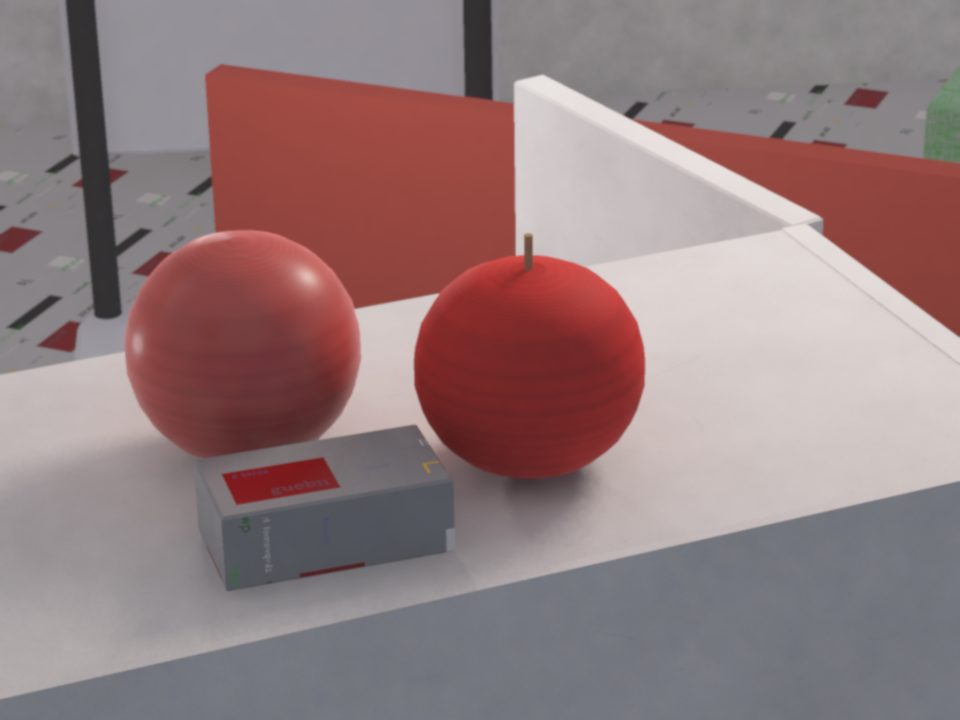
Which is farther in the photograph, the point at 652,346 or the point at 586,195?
the point at 586,195

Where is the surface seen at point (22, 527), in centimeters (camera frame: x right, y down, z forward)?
(-12.5, 4.6, 70.2)

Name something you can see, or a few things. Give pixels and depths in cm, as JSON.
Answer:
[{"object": "box", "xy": [324, 506], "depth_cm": 66.7}]

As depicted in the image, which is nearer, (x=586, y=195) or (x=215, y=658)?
(x=215, y=658)

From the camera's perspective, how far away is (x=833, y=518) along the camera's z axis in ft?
2.311

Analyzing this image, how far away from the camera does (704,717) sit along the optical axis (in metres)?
0.716

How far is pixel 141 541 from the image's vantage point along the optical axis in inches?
27.31

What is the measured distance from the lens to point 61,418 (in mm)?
759

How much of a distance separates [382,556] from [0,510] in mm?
112

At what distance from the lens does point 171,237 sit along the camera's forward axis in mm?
3913

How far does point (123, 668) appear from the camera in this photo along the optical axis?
63.8cm

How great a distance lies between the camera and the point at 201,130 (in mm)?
2508

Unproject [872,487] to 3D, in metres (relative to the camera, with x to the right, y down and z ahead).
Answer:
(0.110, 0.036, 0.714)

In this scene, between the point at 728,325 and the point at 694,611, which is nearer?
the point at 694,611

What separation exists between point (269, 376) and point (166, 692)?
0.314ft

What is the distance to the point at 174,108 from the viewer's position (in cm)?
249.6

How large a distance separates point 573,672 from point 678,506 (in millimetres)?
55

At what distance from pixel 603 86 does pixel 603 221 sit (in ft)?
11.406
